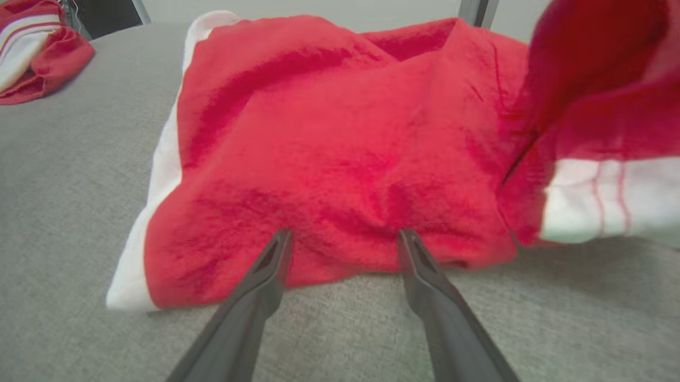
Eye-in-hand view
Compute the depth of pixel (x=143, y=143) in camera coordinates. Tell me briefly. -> 17.1 centimetres or so.
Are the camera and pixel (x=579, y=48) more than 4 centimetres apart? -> yep
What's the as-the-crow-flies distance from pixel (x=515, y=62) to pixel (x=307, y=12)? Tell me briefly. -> roughly 67.7 centimetres
